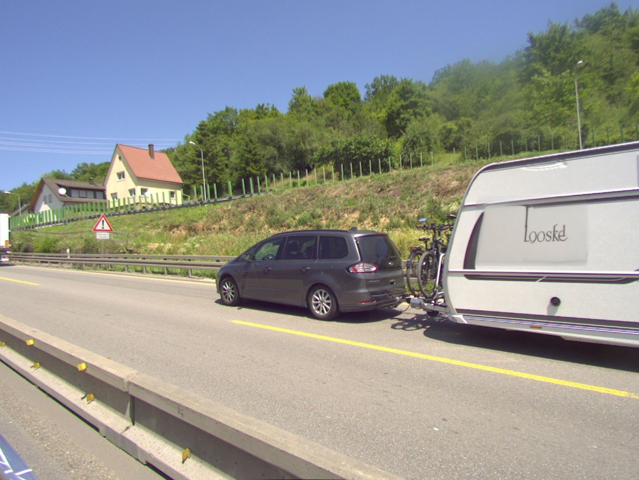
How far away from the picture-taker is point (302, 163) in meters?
61.0

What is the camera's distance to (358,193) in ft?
76.0

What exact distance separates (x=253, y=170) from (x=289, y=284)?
48184 mm

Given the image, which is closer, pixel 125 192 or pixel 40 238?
pixel 40 238

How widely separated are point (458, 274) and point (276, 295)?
3.57 meters

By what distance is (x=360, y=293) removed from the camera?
22.6 ft

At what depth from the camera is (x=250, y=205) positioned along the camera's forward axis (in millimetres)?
27086

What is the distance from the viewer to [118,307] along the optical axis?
9369 mm

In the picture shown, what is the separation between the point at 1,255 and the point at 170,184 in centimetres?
3227

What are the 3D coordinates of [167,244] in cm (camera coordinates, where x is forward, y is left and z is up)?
(2560, 986, -29)

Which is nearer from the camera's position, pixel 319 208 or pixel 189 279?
pixel 189 279

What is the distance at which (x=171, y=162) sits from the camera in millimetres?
71227

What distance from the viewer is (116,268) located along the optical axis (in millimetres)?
21733

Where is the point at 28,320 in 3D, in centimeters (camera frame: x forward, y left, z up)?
(805, 599, -161)

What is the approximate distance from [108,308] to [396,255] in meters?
7.07

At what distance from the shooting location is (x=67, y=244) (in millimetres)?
30067

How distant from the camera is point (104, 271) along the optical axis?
71.1ft

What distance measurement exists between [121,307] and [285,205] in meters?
16.3

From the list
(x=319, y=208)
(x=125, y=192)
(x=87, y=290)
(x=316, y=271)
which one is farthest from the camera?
(x=125, y=192)

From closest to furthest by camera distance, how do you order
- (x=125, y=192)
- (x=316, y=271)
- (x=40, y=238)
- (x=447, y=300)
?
(x=447, y=300) < (x=316, y=271) < (x=40, y=238) < (x=125, y=192)

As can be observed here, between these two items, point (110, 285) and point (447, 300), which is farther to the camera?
point (110, 285)

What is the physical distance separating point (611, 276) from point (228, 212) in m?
25.0

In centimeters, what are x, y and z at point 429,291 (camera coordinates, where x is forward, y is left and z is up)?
(635, -173, -79)
